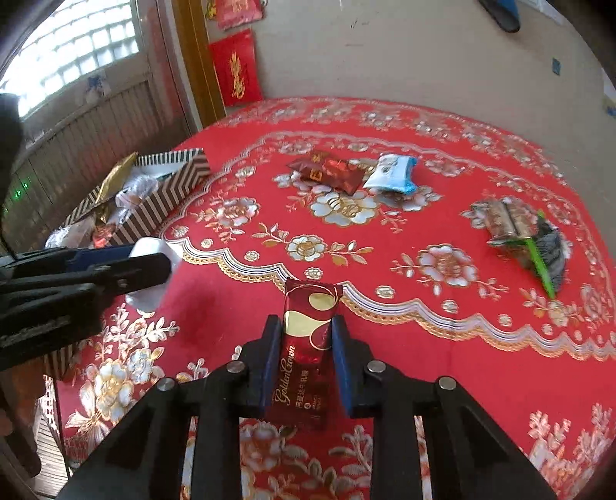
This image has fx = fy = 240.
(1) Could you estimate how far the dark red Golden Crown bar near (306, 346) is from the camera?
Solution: 111 mm.
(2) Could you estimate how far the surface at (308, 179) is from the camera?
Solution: 246 mm.
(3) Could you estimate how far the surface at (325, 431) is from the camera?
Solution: 100 mm.
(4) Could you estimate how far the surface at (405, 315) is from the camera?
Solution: 138 mm.
